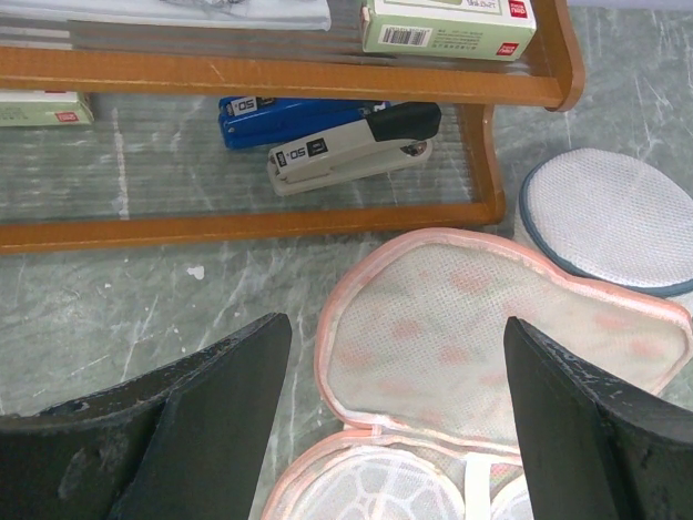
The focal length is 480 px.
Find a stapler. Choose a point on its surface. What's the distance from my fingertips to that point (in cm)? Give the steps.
Where the fingertips would meet: at (395, 325), depth ≈ 14.9 cm
Stapler: at (379, 144), depth ≈ 39.6 cm
Forward = object depth - fingertip depth = 39.6 - 14.9 = 24.7 cm
Right of the fingertips ≈ -2.3 cm
Down from the fingertips ≈ -12.1 cm
Distance = sqrt(forward^2 + right^2 + down^2) = sqrt(24.7^2 + (-2.3)^2 + (-12.1)^2) = 27.6 cm
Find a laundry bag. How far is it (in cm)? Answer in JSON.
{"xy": [608, 216], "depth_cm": 39.2}
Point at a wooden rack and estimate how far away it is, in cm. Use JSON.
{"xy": [75, 55], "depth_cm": 24.2}
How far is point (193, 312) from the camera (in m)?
0.38
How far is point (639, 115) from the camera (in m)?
0.59
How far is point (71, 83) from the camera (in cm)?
23.9
